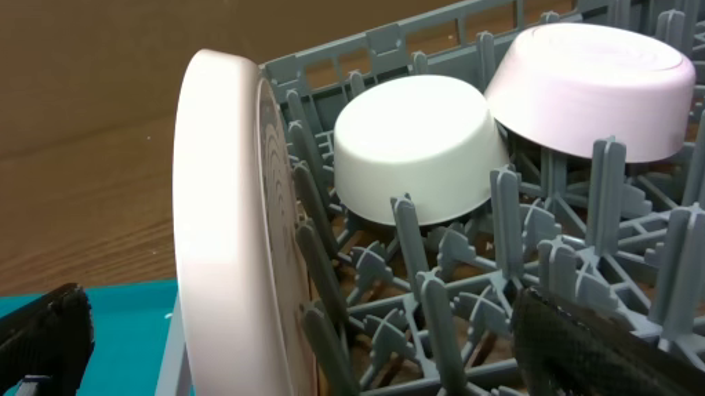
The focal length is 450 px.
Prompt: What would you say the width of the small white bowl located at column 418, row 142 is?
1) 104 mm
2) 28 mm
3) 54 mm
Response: 1)

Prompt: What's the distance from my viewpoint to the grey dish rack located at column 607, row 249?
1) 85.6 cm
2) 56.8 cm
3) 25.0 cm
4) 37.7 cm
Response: 3)

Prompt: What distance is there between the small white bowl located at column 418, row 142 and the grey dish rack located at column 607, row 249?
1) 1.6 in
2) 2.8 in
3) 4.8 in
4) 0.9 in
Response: 3)

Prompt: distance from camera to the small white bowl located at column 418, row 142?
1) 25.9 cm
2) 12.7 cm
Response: 1)

